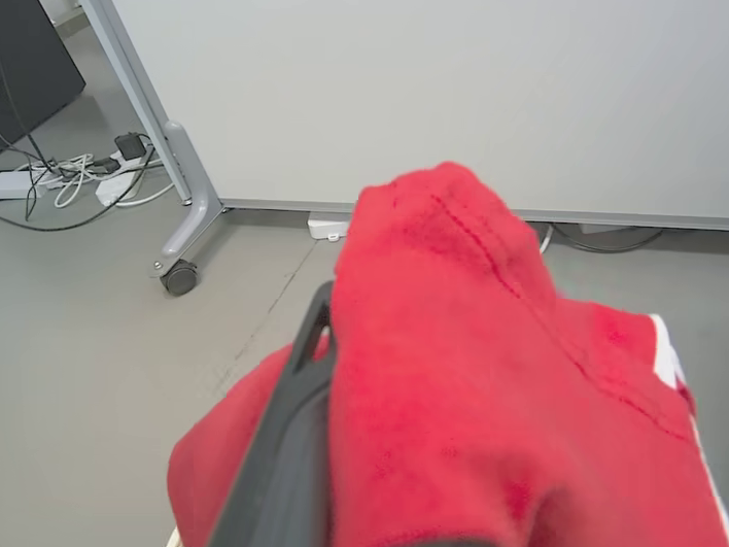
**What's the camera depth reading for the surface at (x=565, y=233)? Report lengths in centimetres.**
78.1 cm

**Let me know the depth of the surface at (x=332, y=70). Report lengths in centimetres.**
67.8 cm

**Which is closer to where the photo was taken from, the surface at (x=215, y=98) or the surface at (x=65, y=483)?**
the surface at (x=65, y=483)

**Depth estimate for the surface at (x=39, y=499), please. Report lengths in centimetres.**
64.0 cm

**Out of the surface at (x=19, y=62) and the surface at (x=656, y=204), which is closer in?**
the surface at (x=656, y=204)

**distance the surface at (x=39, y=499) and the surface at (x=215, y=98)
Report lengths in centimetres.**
62.0 cm

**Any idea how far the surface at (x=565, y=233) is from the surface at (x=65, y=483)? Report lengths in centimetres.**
79.8 cm

